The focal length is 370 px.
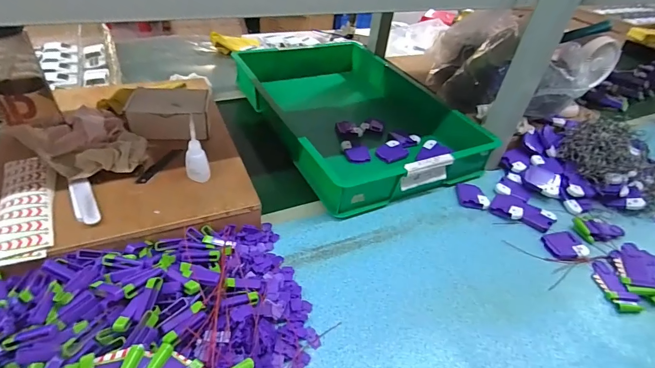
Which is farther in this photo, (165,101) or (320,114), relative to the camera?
(320,114)

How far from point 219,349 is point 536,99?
0.676 meters

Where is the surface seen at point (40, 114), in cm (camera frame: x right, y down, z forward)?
(-43.8, -10.7, 55.8)

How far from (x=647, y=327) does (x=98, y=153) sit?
803mm

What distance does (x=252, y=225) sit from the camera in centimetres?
55.1

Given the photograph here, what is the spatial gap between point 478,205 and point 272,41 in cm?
69.1

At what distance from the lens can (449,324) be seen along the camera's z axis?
18.94 inches

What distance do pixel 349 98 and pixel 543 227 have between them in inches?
20.08

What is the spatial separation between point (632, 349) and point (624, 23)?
1.410 metres

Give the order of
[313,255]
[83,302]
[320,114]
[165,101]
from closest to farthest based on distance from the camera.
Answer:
[83,302] < [313,255] < [165,101] < [320,114]

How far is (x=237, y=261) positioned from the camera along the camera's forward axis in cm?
48.2

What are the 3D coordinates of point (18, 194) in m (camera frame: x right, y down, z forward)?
(-0.394, 0.014, 0.465)

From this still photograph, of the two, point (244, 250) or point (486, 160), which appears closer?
point (244, 250)

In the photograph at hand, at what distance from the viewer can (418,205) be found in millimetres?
642

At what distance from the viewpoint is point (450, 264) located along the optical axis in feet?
1.804

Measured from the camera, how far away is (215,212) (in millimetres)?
507

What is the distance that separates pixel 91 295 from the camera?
387mm

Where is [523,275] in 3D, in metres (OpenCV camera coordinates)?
(0.294, 0.137, 0.546)

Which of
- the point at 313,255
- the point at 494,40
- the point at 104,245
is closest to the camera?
the point at 104,245

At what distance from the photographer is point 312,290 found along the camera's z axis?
49.3 centimetres

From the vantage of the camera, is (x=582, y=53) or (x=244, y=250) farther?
(x=582, y=53)

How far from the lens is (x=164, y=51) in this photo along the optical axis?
103.9cm

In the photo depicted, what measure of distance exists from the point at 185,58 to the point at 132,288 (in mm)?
827
